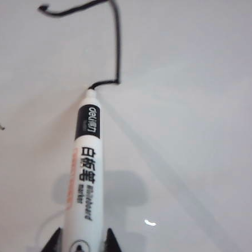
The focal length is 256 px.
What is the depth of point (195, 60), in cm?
14.1
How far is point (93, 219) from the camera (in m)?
0.095
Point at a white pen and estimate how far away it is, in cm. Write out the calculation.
Position in the image: (86, 169)
Edge pixels: (70, 180), (103, 181)
Size in the image = √((103 − 70)² + (181 − 180)²) = 33 px
True size ≈ 1.5 cm
Distance = focal length × true size / size in the image = 256 × 1.5 / 33 = 11.6 cm
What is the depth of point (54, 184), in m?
0.246
